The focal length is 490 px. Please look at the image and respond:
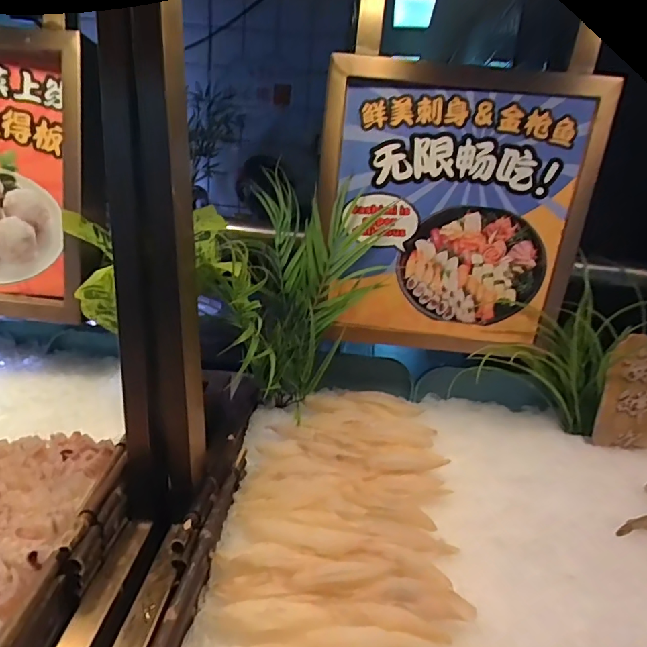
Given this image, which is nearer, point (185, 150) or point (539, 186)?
point (185, 150)

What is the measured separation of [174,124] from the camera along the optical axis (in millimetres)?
422

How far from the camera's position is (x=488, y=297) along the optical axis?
2.211 ft

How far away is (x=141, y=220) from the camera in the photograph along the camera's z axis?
447 mm

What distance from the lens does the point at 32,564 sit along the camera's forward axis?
0.44 m

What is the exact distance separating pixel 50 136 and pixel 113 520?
0.51m

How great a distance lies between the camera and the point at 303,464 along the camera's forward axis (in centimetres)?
60.1

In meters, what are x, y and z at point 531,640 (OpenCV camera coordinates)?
(0.190, 0.291, 0.446)

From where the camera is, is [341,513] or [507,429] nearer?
[341,513]

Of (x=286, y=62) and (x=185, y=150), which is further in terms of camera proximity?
(x=286, y=62)

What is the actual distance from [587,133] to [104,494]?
0.69 metres

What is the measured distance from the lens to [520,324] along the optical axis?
68.5cm

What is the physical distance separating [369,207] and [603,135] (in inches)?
11.35

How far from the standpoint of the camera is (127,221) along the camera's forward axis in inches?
17.66

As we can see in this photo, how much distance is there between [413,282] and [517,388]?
0.771 ft

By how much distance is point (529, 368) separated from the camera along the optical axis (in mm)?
682

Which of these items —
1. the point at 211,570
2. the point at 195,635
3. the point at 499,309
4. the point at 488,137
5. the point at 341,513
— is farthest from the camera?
the point at 499,309

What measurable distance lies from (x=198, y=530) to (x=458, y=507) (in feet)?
0.96

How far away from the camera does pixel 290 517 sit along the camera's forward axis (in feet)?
1.75

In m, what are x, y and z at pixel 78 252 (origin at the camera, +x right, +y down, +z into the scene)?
(-0.327, -0.095, 0.650)

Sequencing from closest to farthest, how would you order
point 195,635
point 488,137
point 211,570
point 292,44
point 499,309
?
point 195,635, point 211,570, point 488,137, point 499,309, point 292,44

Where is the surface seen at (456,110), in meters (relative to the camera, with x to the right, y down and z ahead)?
(0.163, -0.262, 0.600)

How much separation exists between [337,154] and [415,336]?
0.27m
